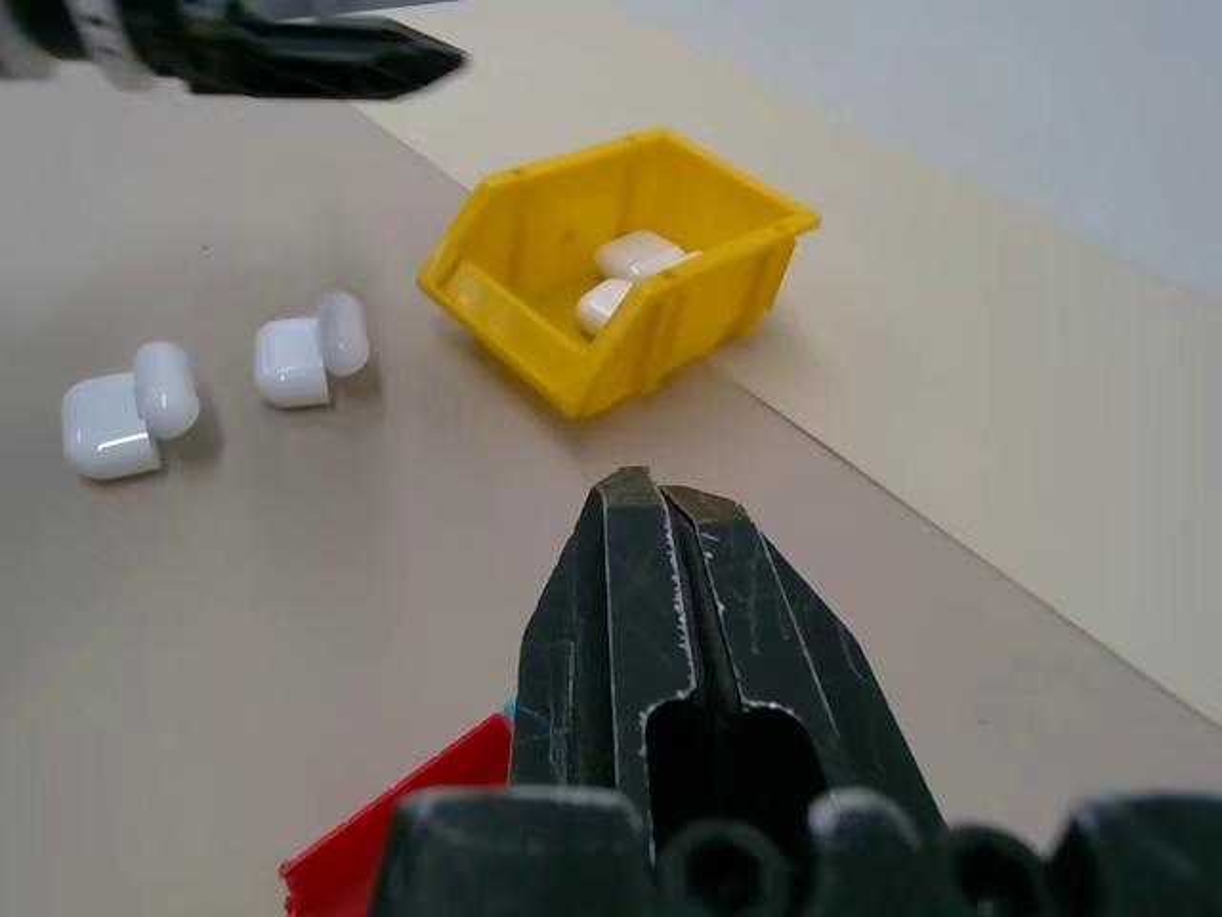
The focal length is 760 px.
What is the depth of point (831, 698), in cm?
6.2
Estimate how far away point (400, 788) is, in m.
0.205
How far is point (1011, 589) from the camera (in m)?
0.330
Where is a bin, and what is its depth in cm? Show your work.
Position in the image: (510, 266)
Endpoints: (487, 177), (727, 337)
Apparent size = √((727 - 487)² + (337 - 177)²) = 288 px
True size ≈ 14.5 cm
Distance from the camera = focal length · true size / apparent size = 760 · 14.5 / 288 = 38.3 cm
